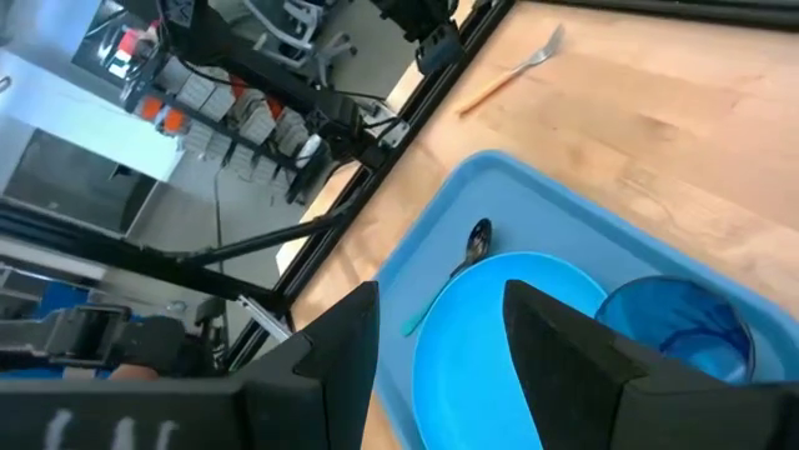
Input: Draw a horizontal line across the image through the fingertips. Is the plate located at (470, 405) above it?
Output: no
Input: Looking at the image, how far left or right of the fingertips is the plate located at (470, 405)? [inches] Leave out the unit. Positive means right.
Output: +2.6
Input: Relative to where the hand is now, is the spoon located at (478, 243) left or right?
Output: right
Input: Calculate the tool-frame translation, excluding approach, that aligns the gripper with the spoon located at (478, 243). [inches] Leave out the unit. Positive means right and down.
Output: [+3.5, +5.6]
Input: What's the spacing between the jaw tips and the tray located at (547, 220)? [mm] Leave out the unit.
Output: 400
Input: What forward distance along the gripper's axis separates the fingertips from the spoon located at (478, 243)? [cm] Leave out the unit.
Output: 37.6
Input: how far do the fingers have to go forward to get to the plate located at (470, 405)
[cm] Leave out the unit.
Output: 25.4
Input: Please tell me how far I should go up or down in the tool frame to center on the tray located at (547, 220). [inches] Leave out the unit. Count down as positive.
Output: +4.1
